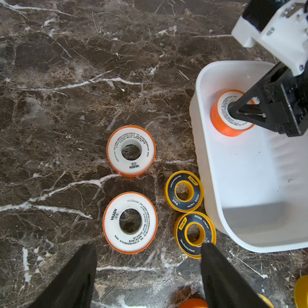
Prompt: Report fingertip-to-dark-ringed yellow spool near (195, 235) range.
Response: 0.180 m

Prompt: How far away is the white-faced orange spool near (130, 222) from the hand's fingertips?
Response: 0.159 m

